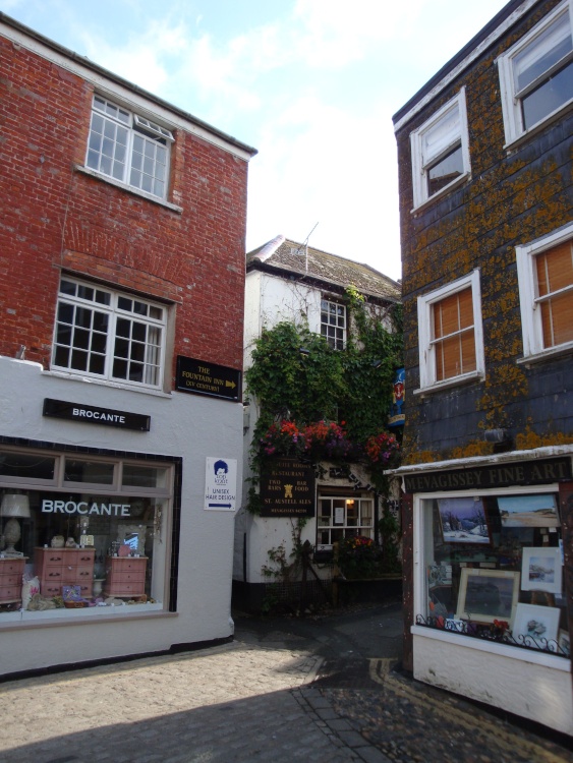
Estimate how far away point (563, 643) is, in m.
5.979
